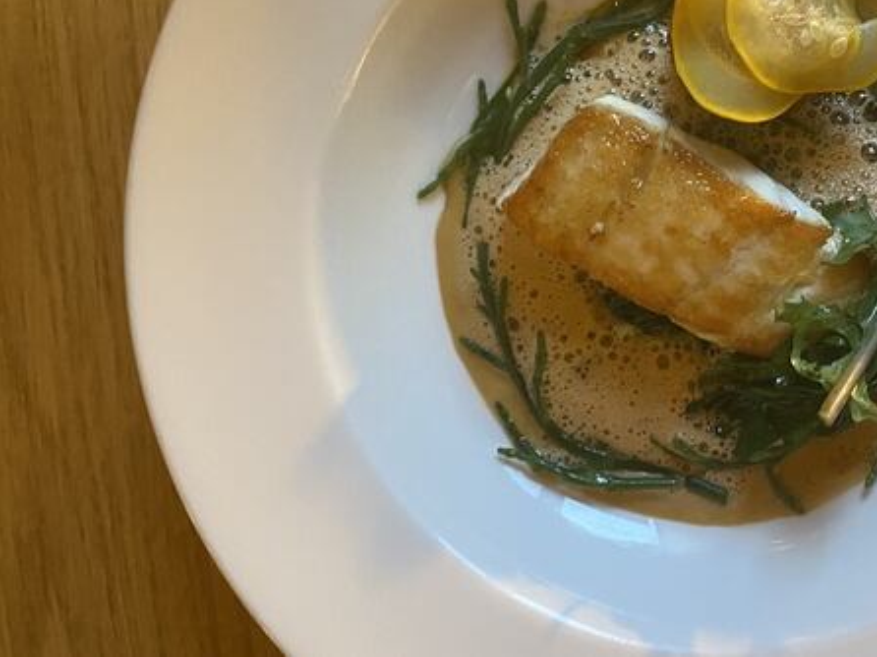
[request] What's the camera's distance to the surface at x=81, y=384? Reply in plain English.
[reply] Roughly 43.9 cm from the viewpoint.
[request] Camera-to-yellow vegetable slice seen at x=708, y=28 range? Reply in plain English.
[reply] Roughly 42.9 cm.
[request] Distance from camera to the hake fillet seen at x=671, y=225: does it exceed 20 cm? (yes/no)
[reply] Yes.
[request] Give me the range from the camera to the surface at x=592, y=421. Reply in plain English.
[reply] Depth: 45.7 cm.
